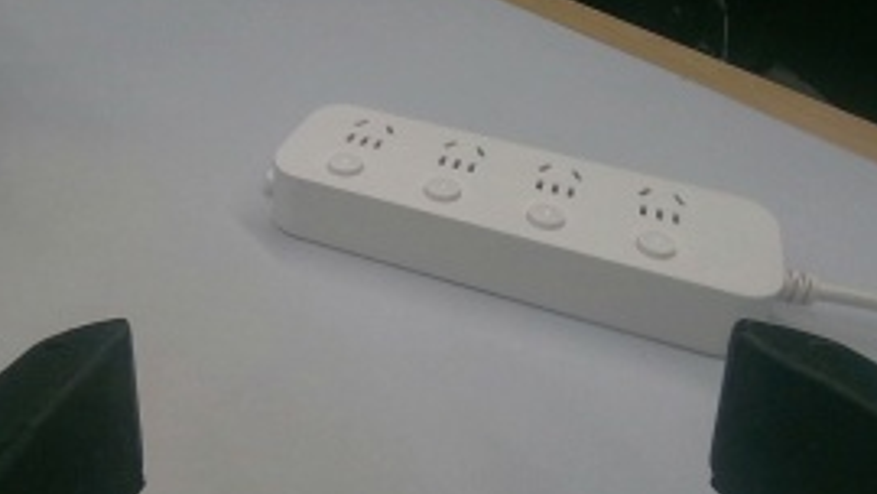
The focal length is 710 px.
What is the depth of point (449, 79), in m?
0.427
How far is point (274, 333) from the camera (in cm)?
26.3
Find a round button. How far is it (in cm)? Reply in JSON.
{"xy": [547, 219], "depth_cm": 27.0}
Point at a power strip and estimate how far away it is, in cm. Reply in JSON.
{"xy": [641, 251], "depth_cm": 26.0}
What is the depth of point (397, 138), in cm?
31.1
